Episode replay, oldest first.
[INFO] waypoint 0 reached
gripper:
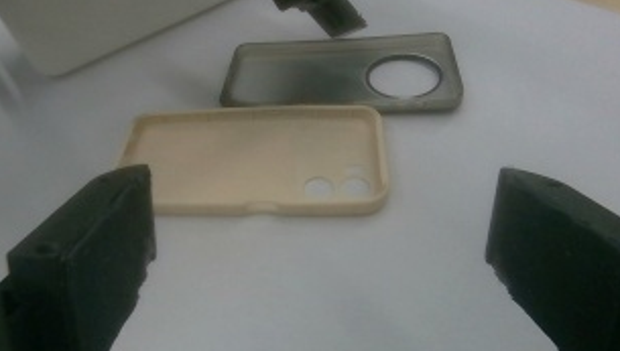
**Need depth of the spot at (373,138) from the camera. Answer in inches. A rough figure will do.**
11

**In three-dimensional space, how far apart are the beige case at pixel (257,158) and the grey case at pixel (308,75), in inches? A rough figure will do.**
3

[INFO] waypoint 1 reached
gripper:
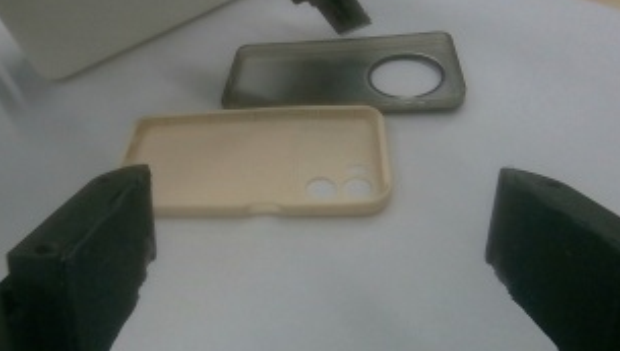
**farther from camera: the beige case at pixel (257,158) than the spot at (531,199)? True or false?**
true

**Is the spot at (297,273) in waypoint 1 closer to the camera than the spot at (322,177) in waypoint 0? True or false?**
true

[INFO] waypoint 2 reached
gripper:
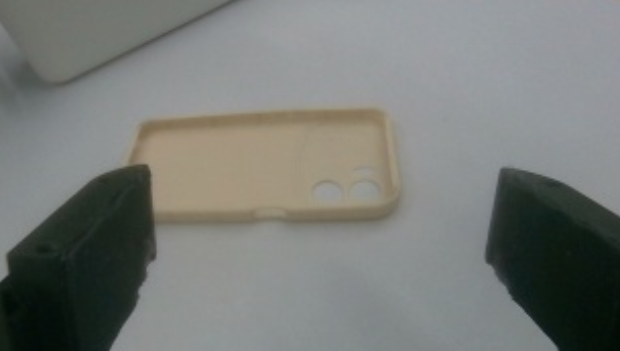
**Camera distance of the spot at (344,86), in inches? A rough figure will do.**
12

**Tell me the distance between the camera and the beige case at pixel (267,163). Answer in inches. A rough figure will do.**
11

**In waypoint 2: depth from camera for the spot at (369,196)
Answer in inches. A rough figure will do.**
10

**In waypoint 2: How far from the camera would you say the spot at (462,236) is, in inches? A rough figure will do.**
9

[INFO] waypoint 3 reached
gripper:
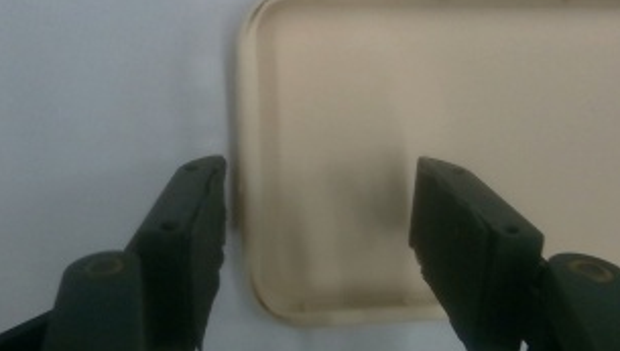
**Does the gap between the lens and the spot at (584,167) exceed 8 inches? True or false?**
false

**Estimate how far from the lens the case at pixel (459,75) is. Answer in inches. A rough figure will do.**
5

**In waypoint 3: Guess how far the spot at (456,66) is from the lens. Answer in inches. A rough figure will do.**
5

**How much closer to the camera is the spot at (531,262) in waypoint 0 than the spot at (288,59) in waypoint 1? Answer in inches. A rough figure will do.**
10

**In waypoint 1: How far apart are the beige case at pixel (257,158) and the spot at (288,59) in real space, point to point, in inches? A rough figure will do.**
4

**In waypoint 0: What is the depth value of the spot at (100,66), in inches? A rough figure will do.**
14

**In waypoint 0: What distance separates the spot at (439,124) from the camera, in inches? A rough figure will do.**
11

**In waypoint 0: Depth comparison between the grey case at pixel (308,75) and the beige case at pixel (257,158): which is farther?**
grey case

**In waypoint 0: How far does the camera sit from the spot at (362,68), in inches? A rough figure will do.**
13

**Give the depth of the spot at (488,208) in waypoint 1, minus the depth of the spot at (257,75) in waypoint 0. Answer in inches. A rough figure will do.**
-3

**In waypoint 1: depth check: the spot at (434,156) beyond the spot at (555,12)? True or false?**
false

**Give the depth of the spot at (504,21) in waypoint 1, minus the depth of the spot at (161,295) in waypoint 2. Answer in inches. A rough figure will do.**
5

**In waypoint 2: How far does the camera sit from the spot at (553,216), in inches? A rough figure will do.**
3

